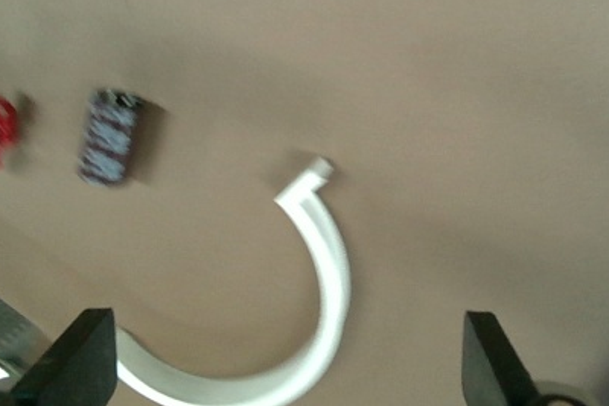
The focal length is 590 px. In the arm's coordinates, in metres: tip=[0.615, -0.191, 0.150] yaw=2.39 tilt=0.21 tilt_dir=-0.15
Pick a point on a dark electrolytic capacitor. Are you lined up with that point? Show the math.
Dark electrolytic capacitor: pixel (113, 110)
Where the gripper would land: (357, 177)
Offset right in the image ≈ -0.122 m
Offset up in the image ≈ 0.039 m
Image right, in the arm's axes = (cos(yaw), sin(yaw)) = (cos(2.39), sin(2.39)) = (-0.731, 0.683)
Image up, in the arm's axes = (-sin(yaw), cos(yaw)) = (-0.683, -0.731)
Move = offset right * image right + offset up * image up = -0.122 * (-0.731, 0.683) + 0.039 * (-0.683, -0.731) = (0.063, -0.112) m
Goal = tip + move = (0.615, -0.191) + (0.063, -0.112) = (0.678, -0.303) m
Distance to move = sqrt(0.063^2 + (-0.112)^2) = 0.129 m
Lined up (within 0.02 m)? 0.129 >= 0.02, so no
